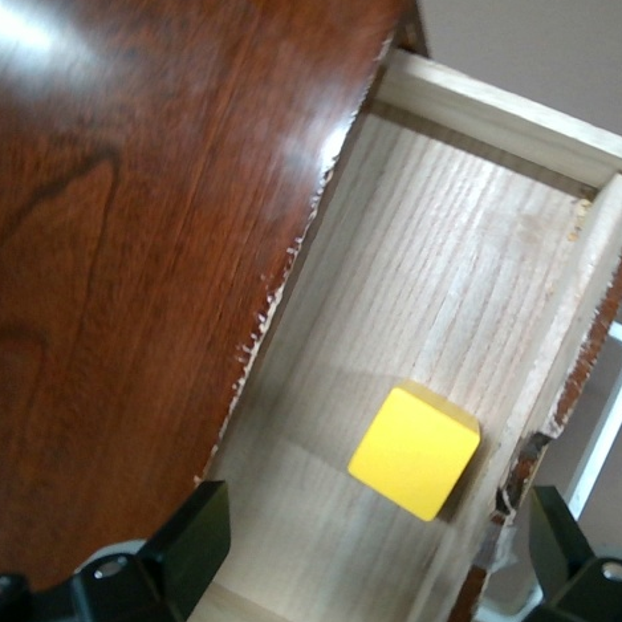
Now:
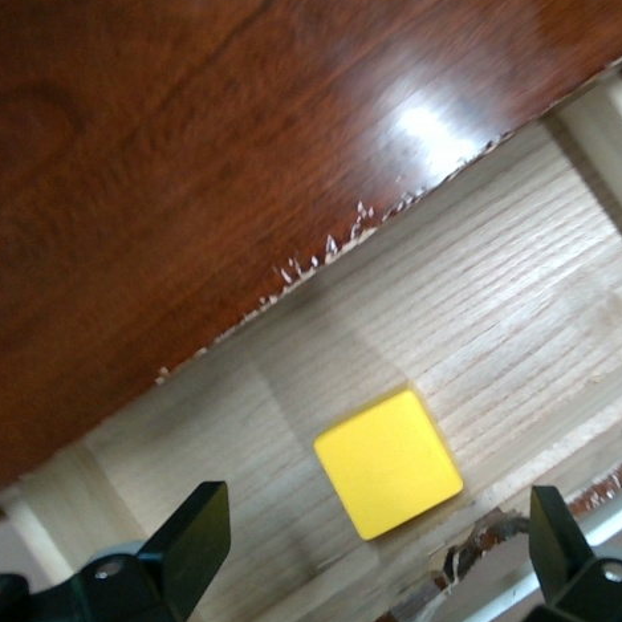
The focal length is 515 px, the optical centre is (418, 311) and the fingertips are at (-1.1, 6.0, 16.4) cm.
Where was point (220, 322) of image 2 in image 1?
[215, 420]
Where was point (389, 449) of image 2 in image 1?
[406, 442]
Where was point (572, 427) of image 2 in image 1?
[542, 340]
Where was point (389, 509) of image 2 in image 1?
[433, 487]
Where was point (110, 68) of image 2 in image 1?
[40, 288]
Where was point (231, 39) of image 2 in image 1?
[107, 216]
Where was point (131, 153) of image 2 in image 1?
[87, 339]
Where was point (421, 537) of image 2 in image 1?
[475, 496]
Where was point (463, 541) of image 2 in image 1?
[506, 478]
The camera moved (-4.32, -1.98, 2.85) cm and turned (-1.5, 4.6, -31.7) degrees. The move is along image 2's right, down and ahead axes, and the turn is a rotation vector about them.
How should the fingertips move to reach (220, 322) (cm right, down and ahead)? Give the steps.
Match in image 1: (215, 420)
Lens distortion: small
Corrected for the turn = (215, 420) rotated by (1.5, -4.6, 31.7) degrees = (143, 272)
Shift in x = 143 - 220 = -77 px
Pixels from centre = 143 - 418 = -275 px
Depth = (focal length · move right - pixels from centre · move ahead) / shift = (515 · (-4.32) - (-275) · 2.85) / (-77) = (-2224.8 - (-783.75)) / (-77) = -1441.05 / (-77) = 18.7 cm
Right of the camera = (x - centre x) · depth / focal length = (220 - 418) · 18.7 / 515 = -7.2 cm
Down from the camera = (y - centre y) · depth / focal length = (322 - 311) · 18.7 / 515 = 0.4 cm
From the fingertips = (right, down, depth) - fingertips = (-7.2, 0.4, 18.7) - (-1.1, 6.0, 16.4) = (-6.1, -5.6, 2.3) cm
Between the fingers? no
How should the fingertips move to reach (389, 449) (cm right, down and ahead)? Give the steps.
Match in image 1: (406, 442)
Lens distortion: small
Corrected for the turn = (406, 442) rotated by (1.5, -4.6, 31.7) degrees = (303, 393)
Shift in x = 303 - 389 = -86 px
Pixels from centre = 303 - 418 = -115 px
Depth = (focal length · move right - pixels from centre · move ahead) / shift = (515 · (-4.32) - (-115) · 2.85) / (-86) = (-2224.8 - (-327.75)) / (-86) = -1897.05 / (-86) = 22.1 cm
Right of the camera = (x - centre x) · depth / focal length = (389 - 418) · 22.1 / 515 = -1.2 cm
Down from the camera = (y - centre y) · depth / focal length = (449 - 311) · 22.1 / 515 = 5.9 cm
From the fingertips = (right, down, depth) - fingertips = (-1.2, 5.9, 22.1) - (-1.1, 6.0, 16.4) = (-0.1, -0.1, 5.7) cm
Between the fingers? no
